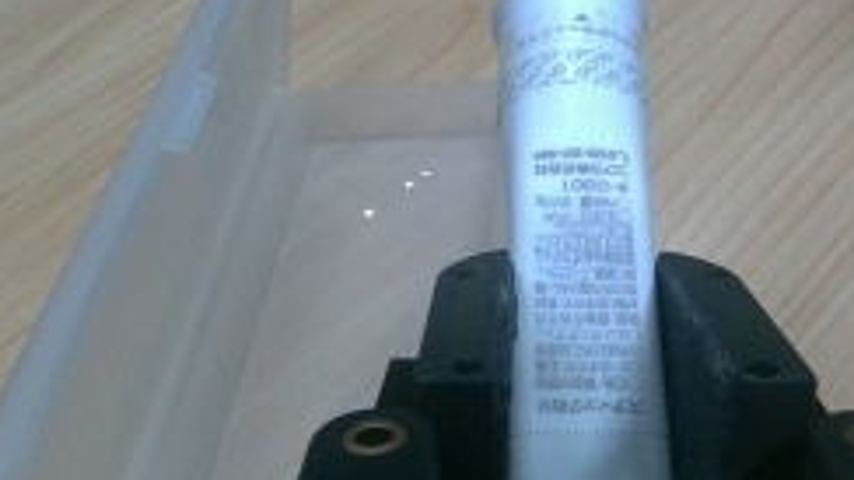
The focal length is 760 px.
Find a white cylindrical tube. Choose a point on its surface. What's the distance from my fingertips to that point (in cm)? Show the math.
Where the fingertips would meet: at (575, 345), depth ≈ 11.4 cm
White cylindrical tube: at (589, 450), depth ≈ 9.2 cm
Ahead = object depth − fingertip depth = 9.2 − 11.4 = -2.2 cm
Right of the fingertips ≈ 0.0 cm
Down from the fingertips ≈ 1.1 cm
Distance = √(ahead² + right² + down²) = √((-2.2)² + 0.0² + 1.1²) = 2.5 cm
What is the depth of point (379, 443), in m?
0.075
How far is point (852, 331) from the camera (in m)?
0.187
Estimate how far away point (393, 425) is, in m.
0.075
